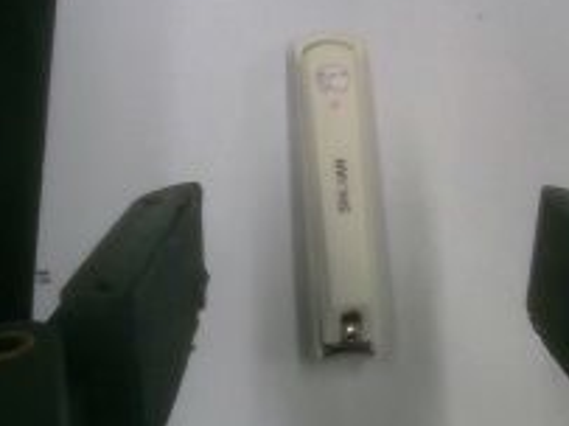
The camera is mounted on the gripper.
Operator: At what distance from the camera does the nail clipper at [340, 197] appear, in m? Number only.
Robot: 0.123
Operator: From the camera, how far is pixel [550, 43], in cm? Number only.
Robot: 14.5
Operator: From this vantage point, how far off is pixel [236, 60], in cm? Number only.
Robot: 14.2
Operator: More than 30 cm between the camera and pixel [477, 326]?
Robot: no
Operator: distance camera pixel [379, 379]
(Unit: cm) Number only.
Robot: 13.3
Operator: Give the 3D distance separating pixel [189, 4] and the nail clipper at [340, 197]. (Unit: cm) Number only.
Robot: 6.0
